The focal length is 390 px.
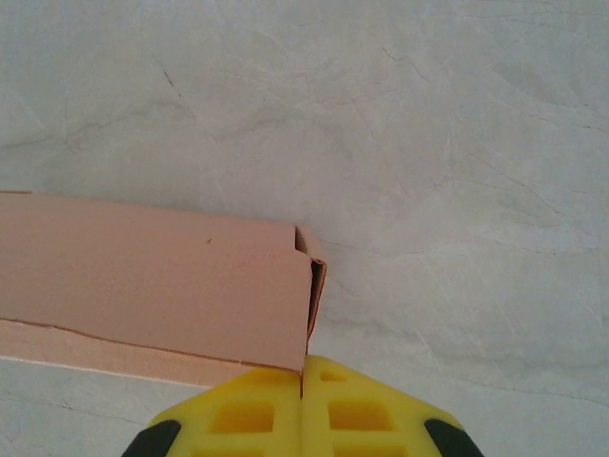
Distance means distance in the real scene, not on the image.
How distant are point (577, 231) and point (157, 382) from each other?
0.24 m

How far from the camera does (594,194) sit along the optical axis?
21.0cm

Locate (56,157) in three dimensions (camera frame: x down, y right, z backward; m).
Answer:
(-0.040, -0.141, -0.216)

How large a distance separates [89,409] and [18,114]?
173 millimetres

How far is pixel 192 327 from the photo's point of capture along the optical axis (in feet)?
0.29

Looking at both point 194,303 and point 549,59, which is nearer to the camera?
point 194,303

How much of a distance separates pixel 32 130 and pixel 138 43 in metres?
0.08

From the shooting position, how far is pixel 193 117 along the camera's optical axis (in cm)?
21.5

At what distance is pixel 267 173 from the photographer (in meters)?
0.21

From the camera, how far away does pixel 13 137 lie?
8.54 inches

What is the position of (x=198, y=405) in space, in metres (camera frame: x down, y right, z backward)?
(0.031, -0.019, -0.068)

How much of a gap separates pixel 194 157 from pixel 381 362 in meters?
0.15

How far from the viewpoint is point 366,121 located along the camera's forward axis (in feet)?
0.70

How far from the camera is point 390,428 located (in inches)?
2.54

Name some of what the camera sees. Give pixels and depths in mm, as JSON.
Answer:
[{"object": "paper box", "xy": [141, 289], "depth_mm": 97}]

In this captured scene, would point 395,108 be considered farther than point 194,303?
Yes

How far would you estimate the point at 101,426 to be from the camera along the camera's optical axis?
0.703ft
